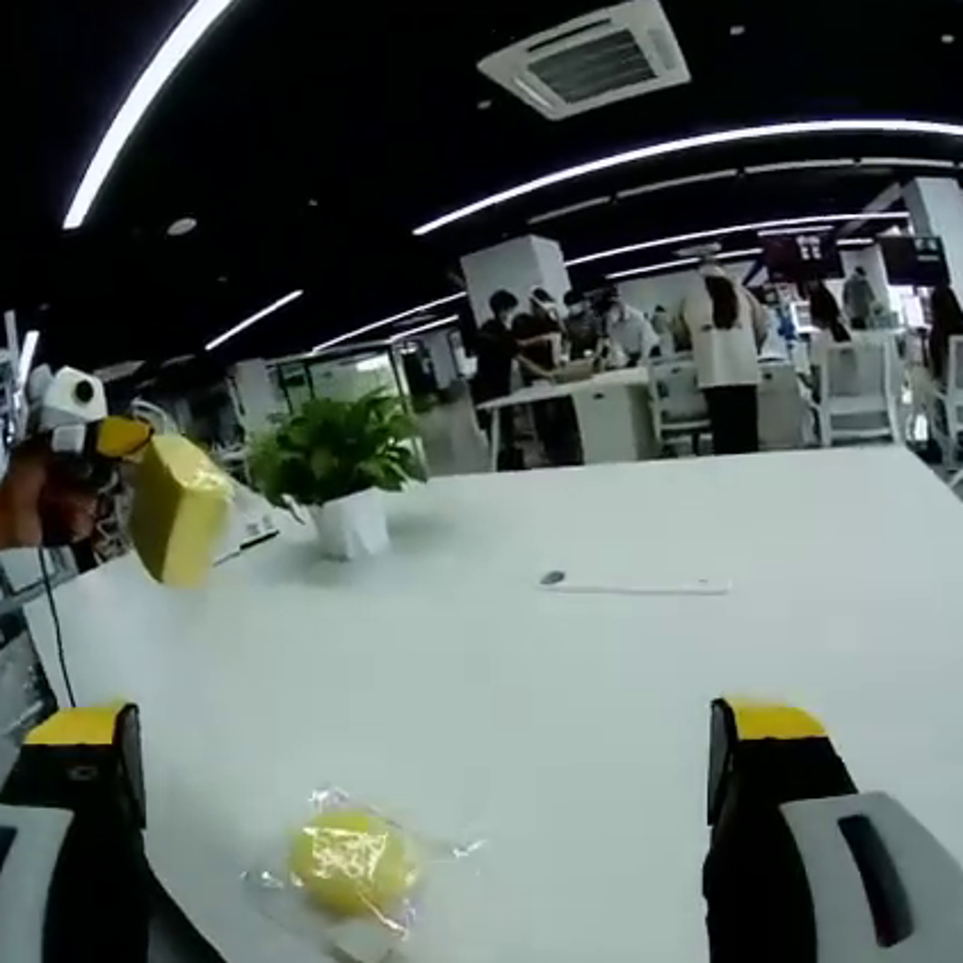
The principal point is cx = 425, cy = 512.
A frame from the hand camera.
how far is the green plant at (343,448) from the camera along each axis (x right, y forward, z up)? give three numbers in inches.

(-5.9, 34.5, 3.5)

